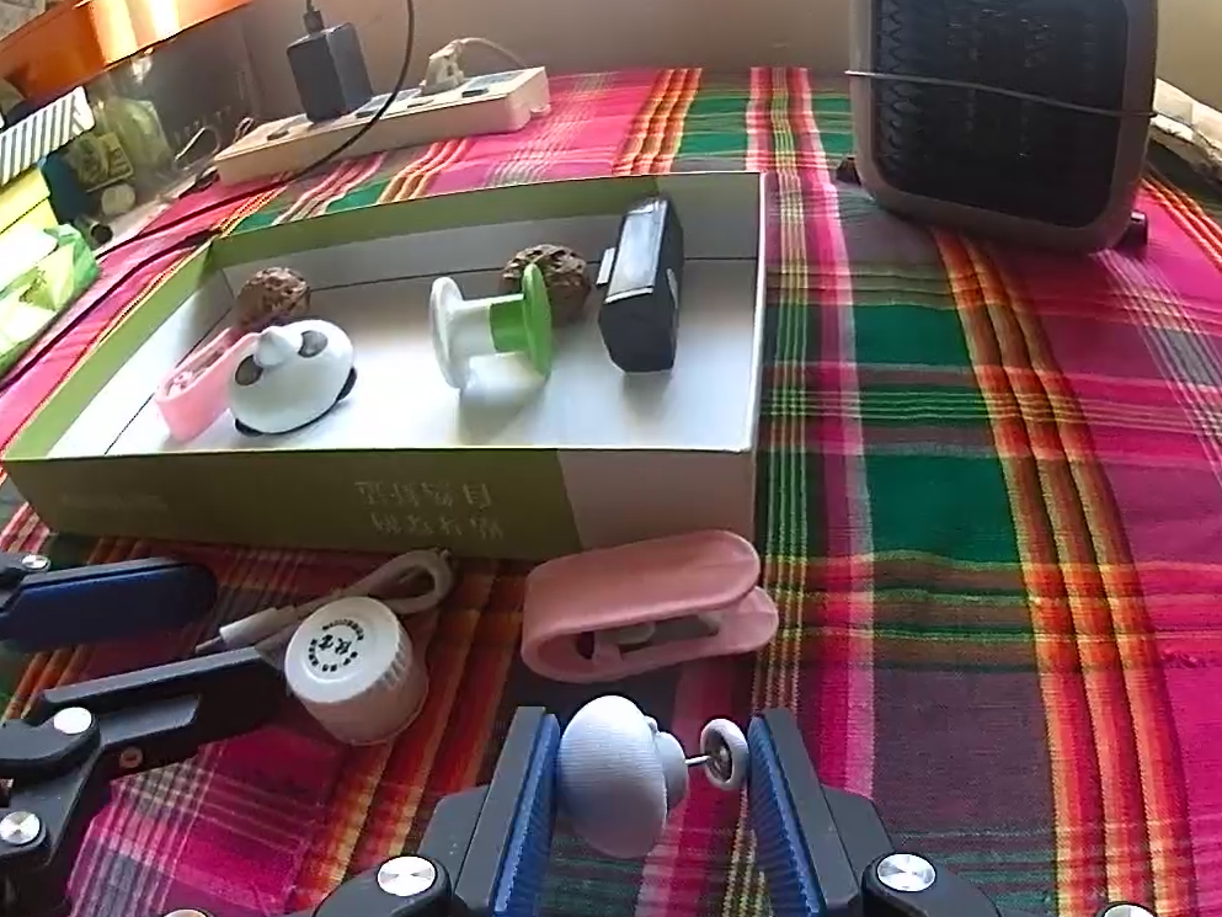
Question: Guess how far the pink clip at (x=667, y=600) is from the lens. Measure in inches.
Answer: 5.4

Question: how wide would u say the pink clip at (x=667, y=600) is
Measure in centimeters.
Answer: 2.5

